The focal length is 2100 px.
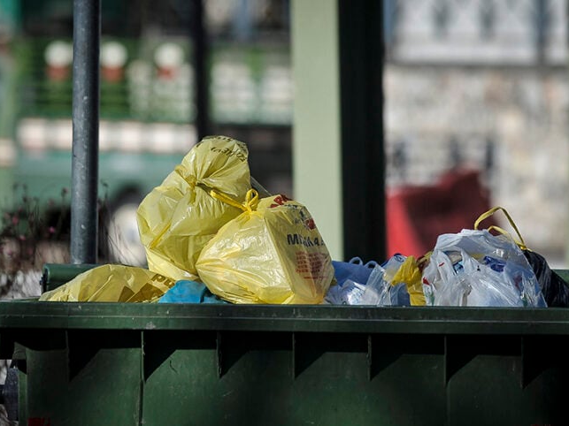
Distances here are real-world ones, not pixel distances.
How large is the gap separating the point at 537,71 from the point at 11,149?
71.6ft

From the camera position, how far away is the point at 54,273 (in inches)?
296

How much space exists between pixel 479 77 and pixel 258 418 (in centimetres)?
4604

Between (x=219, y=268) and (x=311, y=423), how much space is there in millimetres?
840

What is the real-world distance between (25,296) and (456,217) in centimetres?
1385

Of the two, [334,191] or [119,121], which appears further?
[119,121]

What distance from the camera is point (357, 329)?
18.7 feet

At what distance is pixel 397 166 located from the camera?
4937 centimetres

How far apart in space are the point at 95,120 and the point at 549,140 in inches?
1723

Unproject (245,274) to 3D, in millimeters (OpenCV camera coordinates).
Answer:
(-119, 188, 6410)

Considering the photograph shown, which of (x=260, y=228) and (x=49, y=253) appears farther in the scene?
(x=49, y=253)

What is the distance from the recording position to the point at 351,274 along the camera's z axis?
7191mm

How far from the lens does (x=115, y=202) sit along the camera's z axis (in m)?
33.3

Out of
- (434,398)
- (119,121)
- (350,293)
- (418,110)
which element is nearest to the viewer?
(434,398)

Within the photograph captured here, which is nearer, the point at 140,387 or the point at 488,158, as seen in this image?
the point at 140,387

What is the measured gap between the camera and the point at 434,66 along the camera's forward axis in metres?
50.6

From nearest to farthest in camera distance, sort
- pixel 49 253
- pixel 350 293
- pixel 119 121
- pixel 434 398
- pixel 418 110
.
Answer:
pixel 434 398
pixel 350 293
pixel 49 253
pixel 119 121
pixel 418 110

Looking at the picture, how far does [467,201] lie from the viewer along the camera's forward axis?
76.7 feet

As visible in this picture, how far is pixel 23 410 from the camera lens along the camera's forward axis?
6071 millimetres

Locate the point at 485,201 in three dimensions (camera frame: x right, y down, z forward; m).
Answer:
(2.29, -0.13, 23.92)

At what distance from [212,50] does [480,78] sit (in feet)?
42.3

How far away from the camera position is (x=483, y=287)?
20.5 feet

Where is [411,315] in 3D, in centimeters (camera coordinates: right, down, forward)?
(34, 28, 566)
